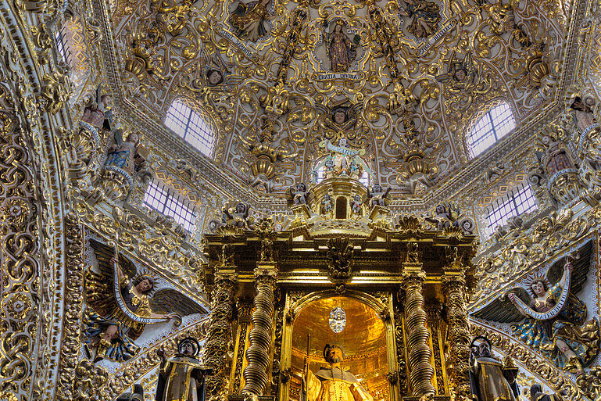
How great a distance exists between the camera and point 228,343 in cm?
1196

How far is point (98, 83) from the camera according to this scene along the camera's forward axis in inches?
759

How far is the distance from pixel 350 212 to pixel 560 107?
8559 mm

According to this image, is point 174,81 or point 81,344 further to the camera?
point 174,81

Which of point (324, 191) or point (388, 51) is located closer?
point (324, 191)

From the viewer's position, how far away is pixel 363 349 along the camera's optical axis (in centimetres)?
1230

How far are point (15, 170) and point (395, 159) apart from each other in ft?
44.5

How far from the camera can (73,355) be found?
49.0 feet

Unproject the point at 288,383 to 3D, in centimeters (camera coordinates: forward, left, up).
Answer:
(1121, 19, -302)

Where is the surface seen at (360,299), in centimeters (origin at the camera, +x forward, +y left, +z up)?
(1250, -112, -184)

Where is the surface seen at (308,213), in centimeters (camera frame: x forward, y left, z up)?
(1518, -18, -30)

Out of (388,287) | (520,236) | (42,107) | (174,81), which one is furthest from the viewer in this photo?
(174,81)

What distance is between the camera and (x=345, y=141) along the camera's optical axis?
80.3ft

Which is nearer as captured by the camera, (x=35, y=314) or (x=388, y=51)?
(x=35, y=314)

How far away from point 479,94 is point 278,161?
7.47m

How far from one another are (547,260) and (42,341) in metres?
11.7

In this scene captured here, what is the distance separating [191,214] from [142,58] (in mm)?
5385

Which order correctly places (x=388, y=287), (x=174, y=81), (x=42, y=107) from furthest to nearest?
(x=174, y=81) → (x=42, y=107) → (x=388, y=287)

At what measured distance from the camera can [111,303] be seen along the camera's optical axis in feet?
53.3

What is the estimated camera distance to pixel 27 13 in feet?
48.0

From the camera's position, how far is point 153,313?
1685 cm

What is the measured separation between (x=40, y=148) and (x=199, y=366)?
266 inches

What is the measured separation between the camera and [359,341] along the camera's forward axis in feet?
40.7
